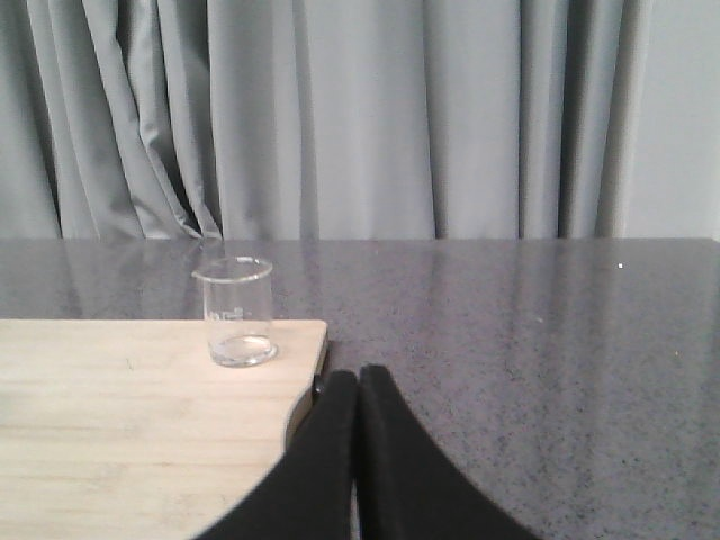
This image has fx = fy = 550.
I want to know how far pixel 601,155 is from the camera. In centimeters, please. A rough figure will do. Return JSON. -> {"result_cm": 71}
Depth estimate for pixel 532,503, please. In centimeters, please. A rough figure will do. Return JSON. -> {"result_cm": 26}
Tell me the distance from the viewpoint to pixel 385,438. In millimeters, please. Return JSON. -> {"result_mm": 84}
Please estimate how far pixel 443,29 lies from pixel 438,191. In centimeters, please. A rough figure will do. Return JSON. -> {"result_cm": 20}
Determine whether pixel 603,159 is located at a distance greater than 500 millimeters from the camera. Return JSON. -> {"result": true}
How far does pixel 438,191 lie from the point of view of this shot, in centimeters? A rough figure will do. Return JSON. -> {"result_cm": 75}
